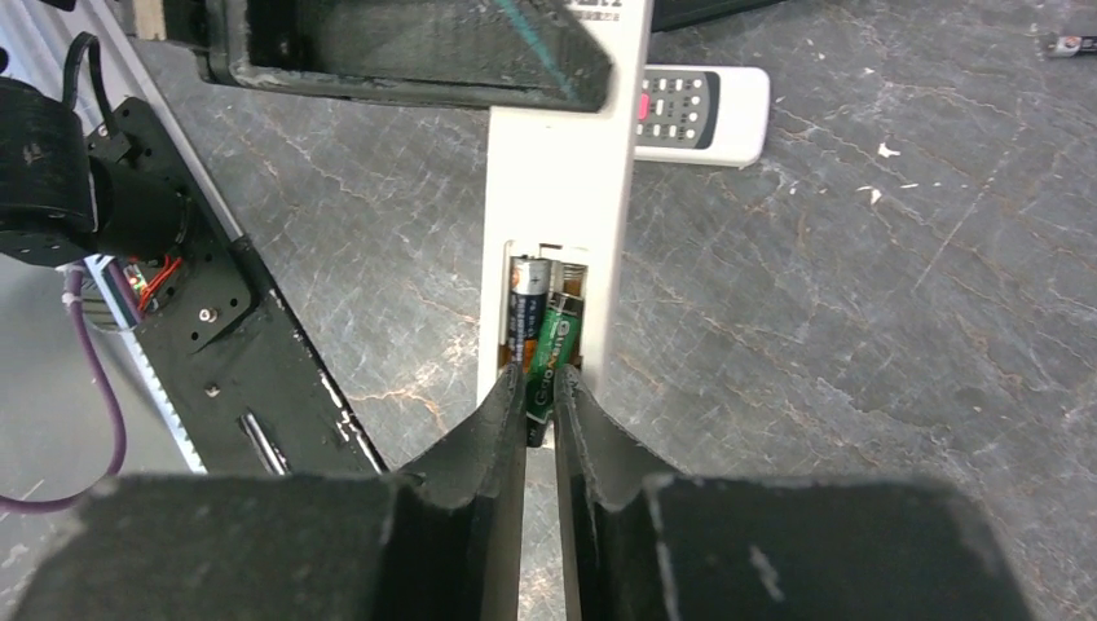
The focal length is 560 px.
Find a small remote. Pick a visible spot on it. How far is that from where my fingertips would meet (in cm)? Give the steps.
Where the fingertips would meet: pixel (539, 375), depth ~ 15.0 cm
Small remote: pixel (703, 122), depth ~ 31.0 cm
Forward = object depth - fingertip depth = 31.0 - 15.0 = 16.0 cm
Right of the fingertips ~ 8.9 cm
Down from the fingertips ~ -12.3 cm
Distance = sqrt(forward**2 + right**2 + down**2) = sqrt(16.0**2 + 8.9**2 + (-12.3)**2) = 22.1 cm
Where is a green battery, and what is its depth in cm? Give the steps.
Pixel: (562, 324)
Opposite edges: (527, 444), (569, 295)
Span in the image = sqrt((569 - 527)**2 + (444 - 295)**2) = 155 px
Actual span ~ 4.2 cm
Distance = focal length * actual span / span in the image = 560 * 4.2 / 155 = 15.2 cm
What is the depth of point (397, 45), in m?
0.127
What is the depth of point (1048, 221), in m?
0.282
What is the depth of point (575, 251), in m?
0.143
